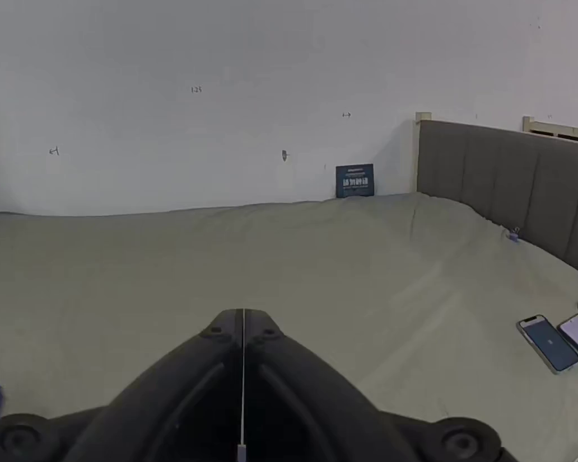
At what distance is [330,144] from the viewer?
1.273 meters

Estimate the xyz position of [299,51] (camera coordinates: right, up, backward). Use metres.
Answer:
(0.056, 0.696, -1.111)

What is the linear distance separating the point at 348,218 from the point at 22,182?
4.496 ft

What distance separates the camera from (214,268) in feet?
2.458

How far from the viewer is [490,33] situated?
1.227 meters

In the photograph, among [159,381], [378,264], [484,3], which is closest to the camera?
[159,381]

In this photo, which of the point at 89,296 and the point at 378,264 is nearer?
the point at 89,296

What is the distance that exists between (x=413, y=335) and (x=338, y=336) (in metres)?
0.133

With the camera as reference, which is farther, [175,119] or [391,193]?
[391,193]

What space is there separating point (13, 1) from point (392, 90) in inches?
68.87

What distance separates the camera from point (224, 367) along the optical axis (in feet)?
0.275

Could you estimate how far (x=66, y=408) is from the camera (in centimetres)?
33.4

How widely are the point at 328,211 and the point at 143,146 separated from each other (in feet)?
2.478

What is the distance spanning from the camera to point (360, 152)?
1.314 meters

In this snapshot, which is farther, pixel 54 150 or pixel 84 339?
pixel 54 150

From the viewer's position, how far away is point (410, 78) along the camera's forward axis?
4.048 feet

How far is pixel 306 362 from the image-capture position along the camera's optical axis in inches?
3.24

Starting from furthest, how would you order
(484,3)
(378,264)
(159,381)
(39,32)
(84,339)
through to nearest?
(484,3)
(39,32)
(378,264)
(84,339)
(159,381)

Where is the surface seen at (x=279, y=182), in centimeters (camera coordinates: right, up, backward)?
(-3.7, 19.7, -128.8)

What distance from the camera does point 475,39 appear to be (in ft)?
4.019

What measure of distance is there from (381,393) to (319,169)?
1009mm

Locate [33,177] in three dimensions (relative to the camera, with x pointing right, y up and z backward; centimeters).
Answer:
(-110.0, 18.9, -106.5)

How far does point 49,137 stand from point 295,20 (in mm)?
1138
